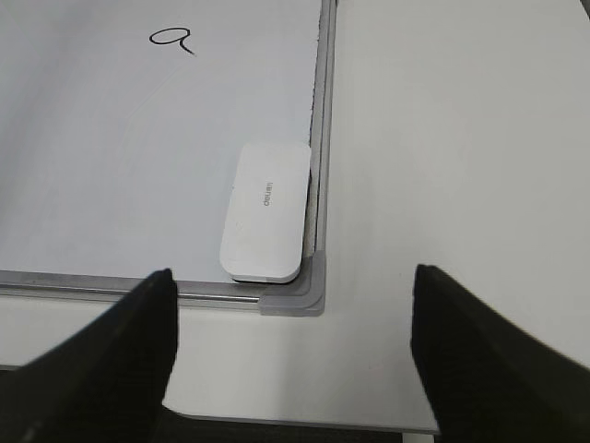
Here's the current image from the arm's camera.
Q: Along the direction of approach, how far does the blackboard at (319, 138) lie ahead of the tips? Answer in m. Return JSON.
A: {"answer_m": 0.319}
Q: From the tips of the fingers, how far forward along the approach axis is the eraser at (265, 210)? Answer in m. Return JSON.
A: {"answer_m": 0.231}
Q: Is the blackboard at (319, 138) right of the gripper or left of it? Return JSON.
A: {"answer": "right"}
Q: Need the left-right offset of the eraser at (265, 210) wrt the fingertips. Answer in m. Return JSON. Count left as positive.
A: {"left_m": 0.018}
